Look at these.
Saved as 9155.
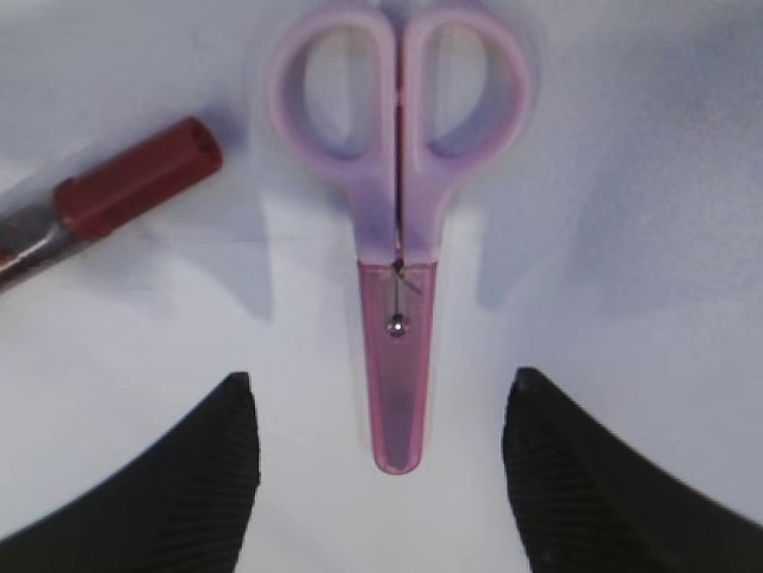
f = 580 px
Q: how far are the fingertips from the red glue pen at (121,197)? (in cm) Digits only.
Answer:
6.5
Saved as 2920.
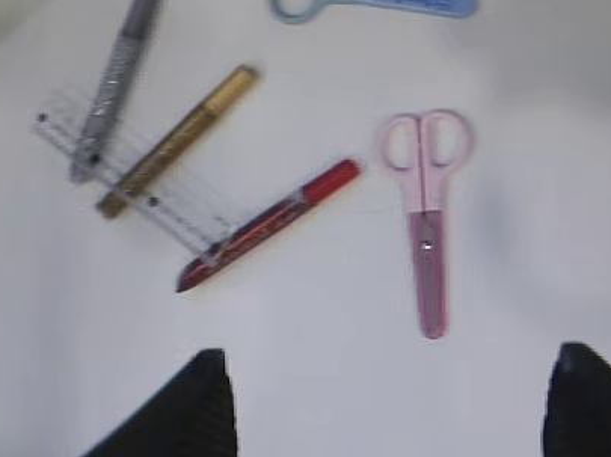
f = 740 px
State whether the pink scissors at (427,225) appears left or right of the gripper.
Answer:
right
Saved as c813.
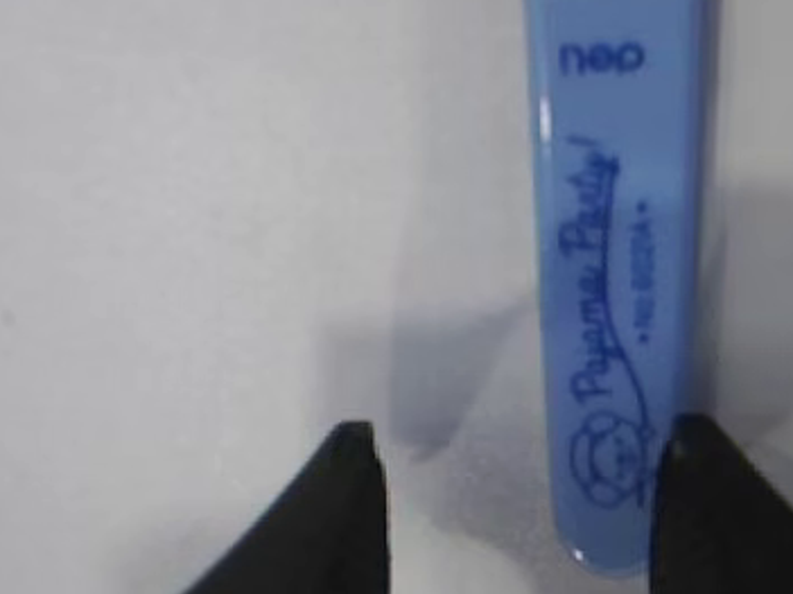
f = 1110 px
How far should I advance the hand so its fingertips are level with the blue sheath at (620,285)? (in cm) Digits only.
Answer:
0.6
